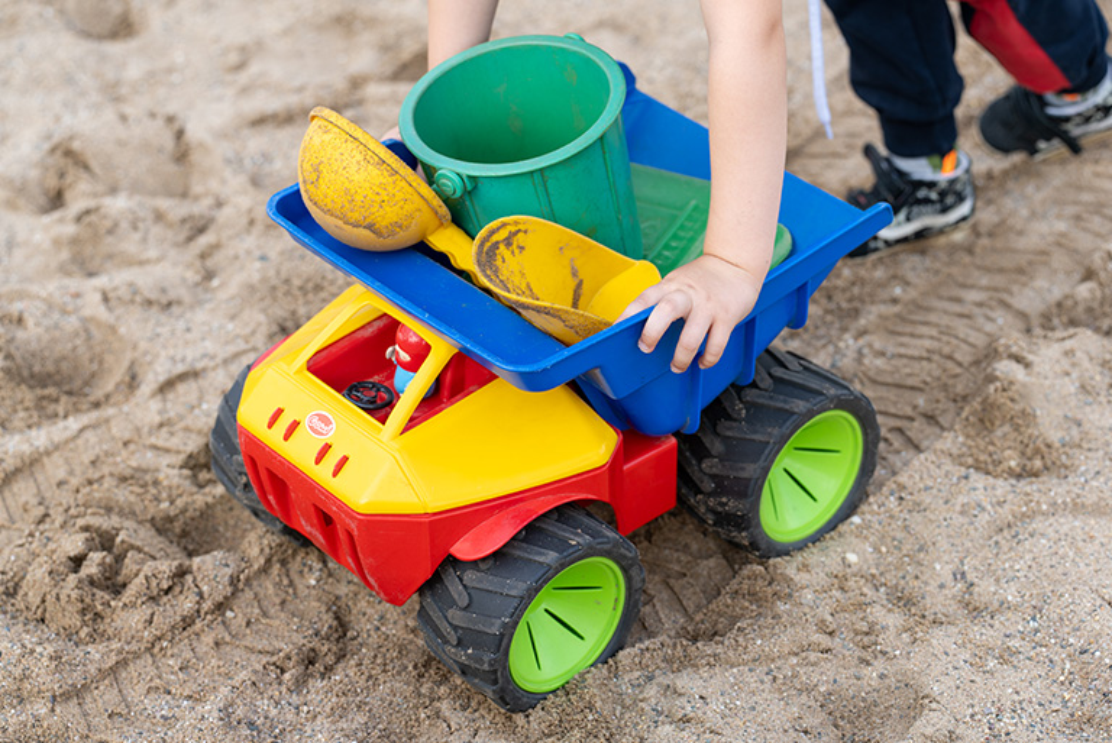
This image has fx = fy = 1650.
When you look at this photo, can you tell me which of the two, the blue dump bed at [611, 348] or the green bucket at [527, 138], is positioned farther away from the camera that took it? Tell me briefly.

The green bucket is further away.

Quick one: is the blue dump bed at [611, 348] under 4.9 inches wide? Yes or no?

No.

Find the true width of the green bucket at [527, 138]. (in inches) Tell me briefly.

6 inches

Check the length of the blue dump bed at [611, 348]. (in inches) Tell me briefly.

Roughly 15 inches at its longest.

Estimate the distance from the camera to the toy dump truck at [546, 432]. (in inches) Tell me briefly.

40 inches from the camera.

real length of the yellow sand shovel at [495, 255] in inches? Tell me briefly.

8 inches.

